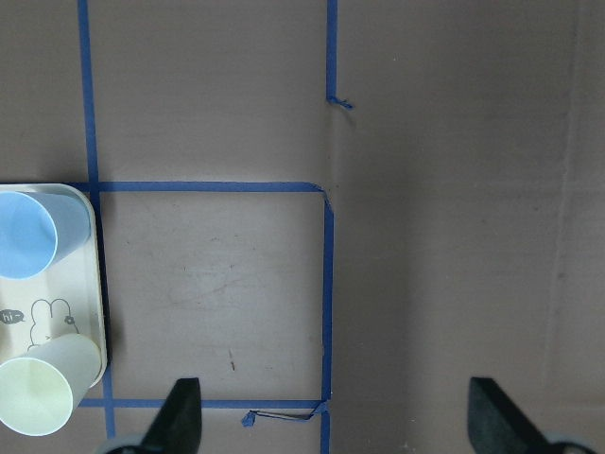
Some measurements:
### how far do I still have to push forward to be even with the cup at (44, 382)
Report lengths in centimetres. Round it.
28

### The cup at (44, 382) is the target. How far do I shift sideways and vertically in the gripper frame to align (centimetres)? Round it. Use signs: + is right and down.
(-28, 13)

